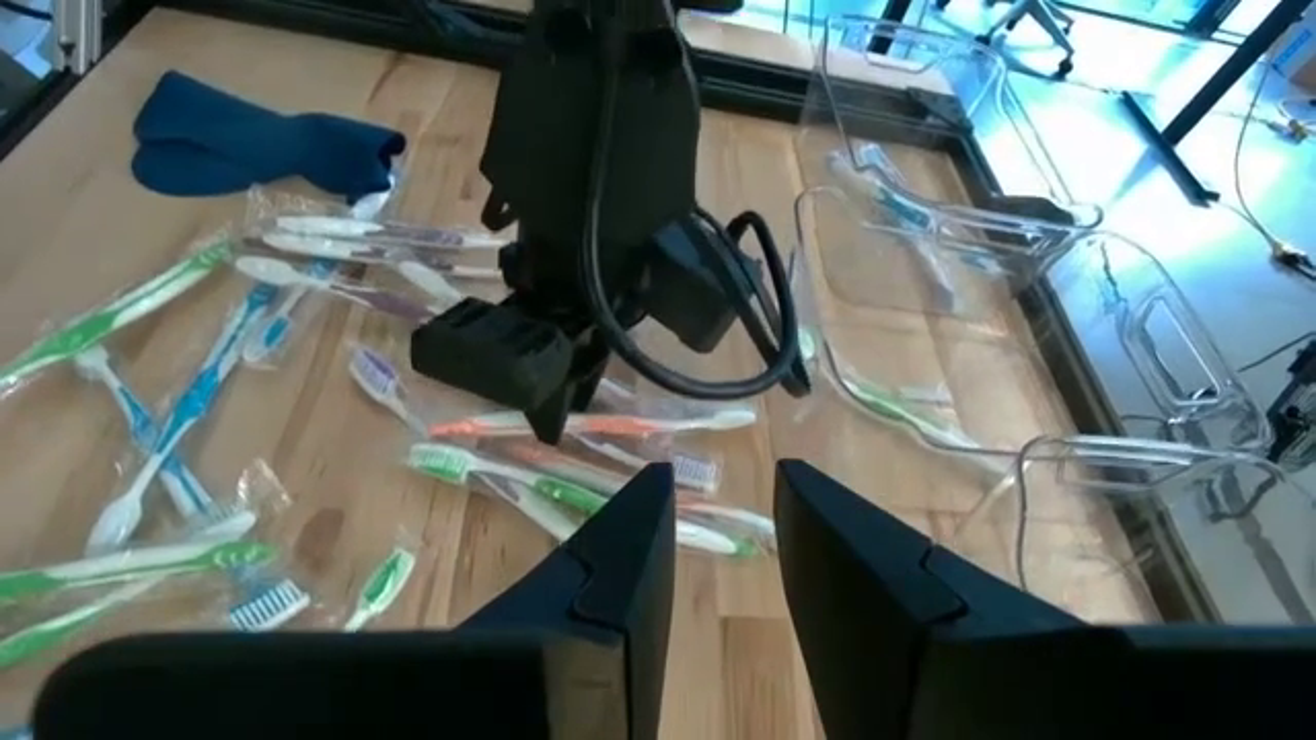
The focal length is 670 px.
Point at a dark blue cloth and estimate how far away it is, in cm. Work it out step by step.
Position in the image: (221, 144)
Opposite edges: (134, 123), (382, 189)
Size in pixels = √((382 - 134)² + (189 - 123)²) = 257 px
Real size ≈ 17.5 cm
Distance from the camera = focal length · real size / size in pixels = 670 · 17.5 / 257 = 45.6 cm
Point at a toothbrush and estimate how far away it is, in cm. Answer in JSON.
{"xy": [85, 331], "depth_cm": 34.3}
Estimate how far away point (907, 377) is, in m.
0.467
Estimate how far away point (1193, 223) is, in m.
2.528
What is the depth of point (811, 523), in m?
0.084
